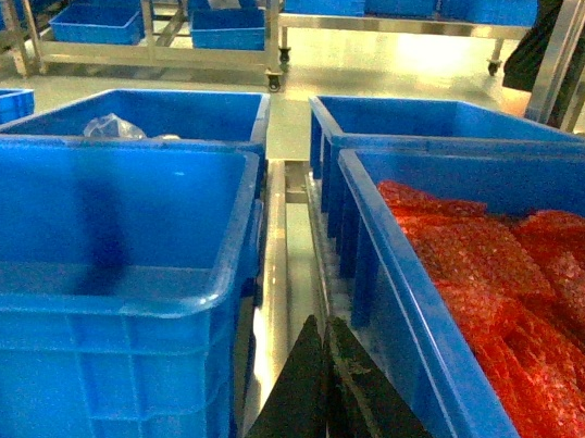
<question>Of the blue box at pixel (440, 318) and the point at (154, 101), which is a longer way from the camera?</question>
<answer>The point at (154, 101)</answer>
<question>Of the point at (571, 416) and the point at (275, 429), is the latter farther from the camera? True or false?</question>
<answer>False</answer>
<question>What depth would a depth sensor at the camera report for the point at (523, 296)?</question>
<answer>38.9 centimetres</answer>
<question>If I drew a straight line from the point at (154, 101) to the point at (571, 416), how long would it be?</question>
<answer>92.5 centimetres</answer>
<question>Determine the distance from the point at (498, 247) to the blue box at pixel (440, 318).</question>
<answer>26.3 centimetres</answer>
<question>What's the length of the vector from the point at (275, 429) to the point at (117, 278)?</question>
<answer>53.4 centimetres</answer>
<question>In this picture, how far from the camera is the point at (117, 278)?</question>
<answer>55.2 centimetres</answer>
